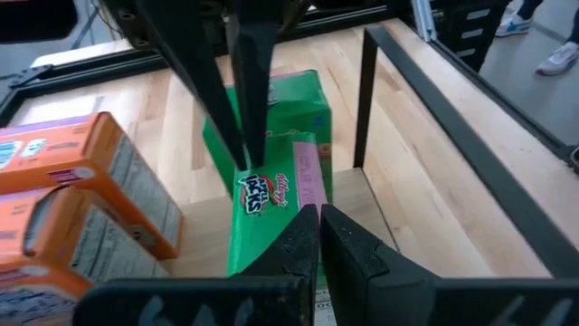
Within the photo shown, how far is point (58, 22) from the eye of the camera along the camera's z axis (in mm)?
124

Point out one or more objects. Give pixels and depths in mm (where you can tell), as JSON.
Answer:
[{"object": "printed logo", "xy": [258, 189], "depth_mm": 122}, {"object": "orange boxes", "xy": [81, 189]}]

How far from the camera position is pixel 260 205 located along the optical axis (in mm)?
118

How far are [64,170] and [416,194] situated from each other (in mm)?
297

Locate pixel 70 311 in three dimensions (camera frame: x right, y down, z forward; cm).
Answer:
(-12.1, 7.9, 15.7)

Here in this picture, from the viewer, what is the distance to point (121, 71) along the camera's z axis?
0.545 m

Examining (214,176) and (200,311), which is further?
(214,176)

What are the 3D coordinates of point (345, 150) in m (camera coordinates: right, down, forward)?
(0.065, -0.019, 0.362)

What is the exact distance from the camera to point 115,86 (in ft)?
1.743

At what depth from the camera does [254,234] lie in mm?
111

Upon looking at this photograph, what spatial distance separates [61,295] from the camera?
143 mm

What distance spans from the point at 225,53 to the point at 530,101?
1739mm

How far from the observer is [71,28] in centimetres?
12.7

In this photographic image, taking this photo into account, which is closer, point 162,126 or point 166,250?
point 166,250

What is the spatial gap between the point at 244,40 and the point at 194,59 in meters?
0.020

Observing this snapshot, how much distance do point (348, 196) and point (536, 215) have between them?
0.175 metres

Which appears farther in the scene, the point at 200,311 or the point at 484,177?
the point at 484,177

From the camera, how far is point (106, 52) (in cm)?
61.0
